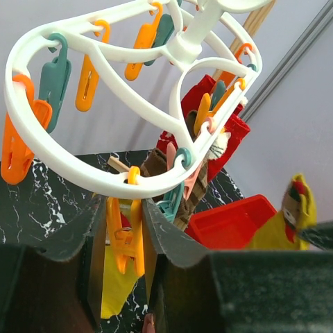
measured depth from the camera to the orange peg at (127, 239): 6.6 inches.
